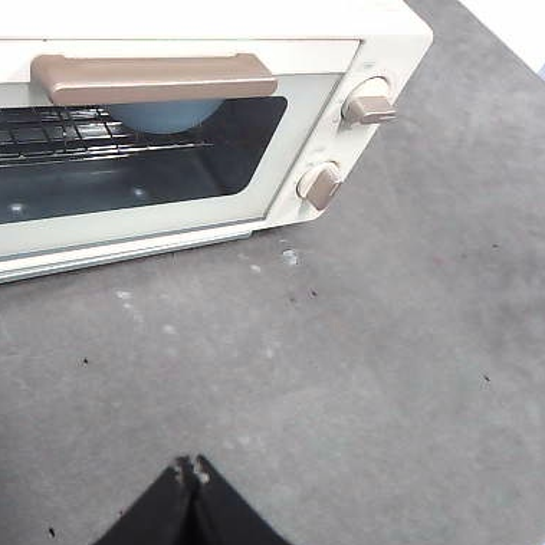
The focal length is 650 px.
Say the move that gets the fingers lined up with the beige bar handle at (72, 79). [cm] left 5.7 cm; up 8.1 cm
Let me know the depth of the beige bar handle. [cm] roughly 31.5 cm
